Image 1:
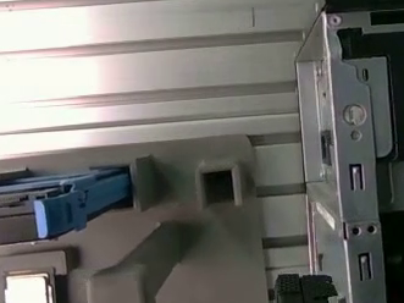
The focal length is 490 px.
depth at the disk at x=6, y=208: 23.7 centimeters
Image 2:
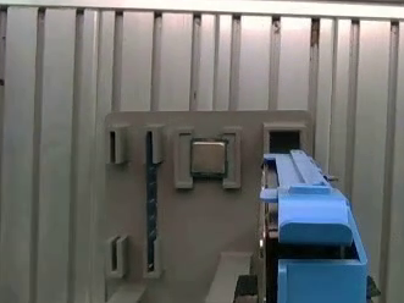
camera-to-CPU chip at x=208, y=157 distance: 47.7 centimeters
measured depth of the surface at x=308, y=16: 47.1 centimeters
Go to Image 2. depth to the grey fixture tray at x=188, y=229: 50.1 centimeters
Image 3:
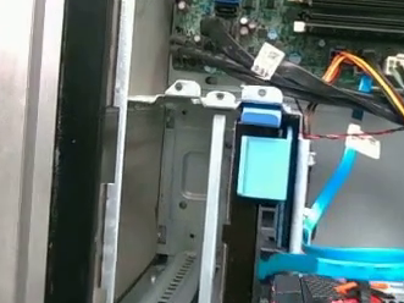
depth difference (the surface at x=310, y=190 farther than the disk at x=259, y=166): 15.0 centimeters
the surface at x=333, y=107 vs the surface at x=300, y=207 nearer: the surface at x=300, y=207
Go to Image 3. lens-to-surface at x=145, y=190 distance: 34.0 centimeters
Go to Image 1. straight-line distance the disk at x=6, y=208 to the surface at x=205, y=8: 21.7 centimeters
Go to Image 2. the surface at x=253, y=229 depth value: 49.1 centimeters
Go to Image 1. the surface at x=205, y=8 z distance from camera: 37.8 centimeters
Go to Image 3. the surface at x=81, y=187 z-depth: 20.6 centimeters
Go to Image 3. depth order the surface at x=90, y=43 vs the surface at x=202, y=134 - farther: the surface at x=202, y=134
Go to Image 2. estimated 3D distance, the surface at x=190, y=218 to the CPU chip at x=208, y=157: 6.7 centimeters
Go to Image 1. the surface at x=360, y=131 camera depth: 20.0 centimeters
